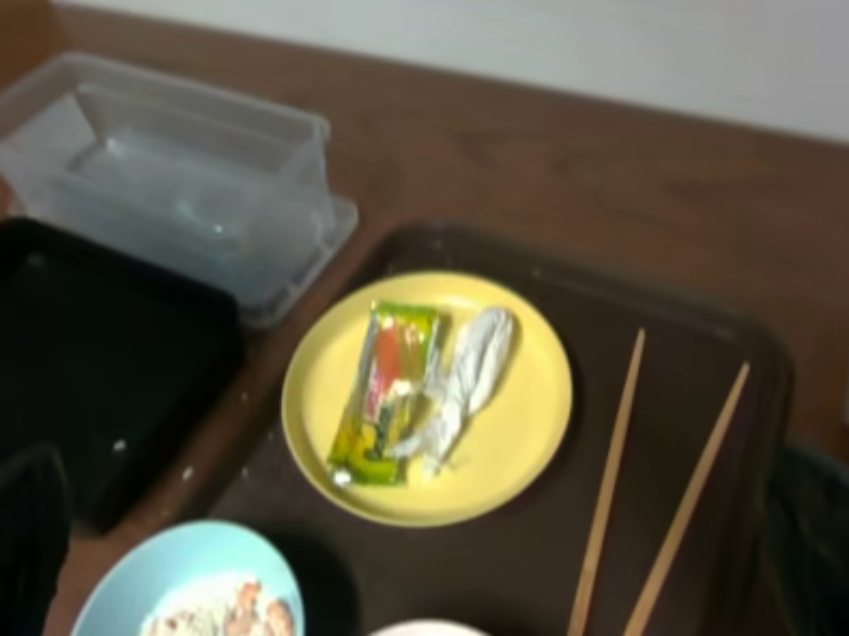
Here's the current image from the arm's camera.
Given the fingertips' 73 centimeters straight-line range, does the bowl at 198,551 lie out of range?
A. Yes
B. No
B.

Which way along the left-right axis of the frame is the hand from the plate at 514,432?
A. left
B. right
A.

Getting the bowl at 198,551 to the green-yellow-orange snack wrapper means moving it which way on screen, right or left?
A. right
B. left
A.

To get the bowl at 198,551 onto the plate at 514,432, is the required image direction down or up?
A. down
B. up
B.

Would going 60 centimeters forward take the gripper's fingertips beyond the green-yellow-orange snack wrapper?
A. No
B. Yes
B.

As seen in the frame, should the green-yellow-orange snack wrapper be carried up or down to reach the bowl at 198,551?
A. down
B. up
A.

